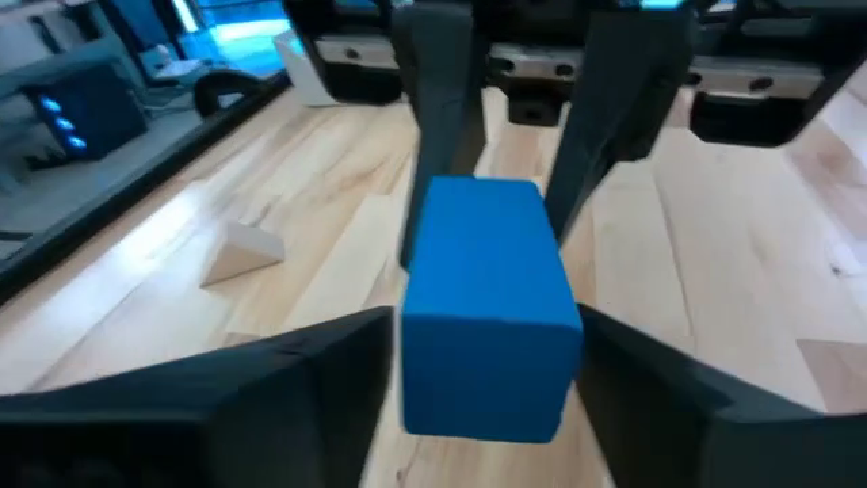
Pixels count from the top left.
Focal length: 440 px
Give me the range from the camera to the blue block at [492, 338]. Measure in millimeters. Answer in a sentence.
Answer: The blue block at [492, 338] is at a depth of 75 mm.
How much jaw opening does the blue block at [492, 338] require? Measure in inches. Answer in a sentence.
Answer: A grasp on the blue block at [492, 338] requires a jaw opening of about 1.2 in.
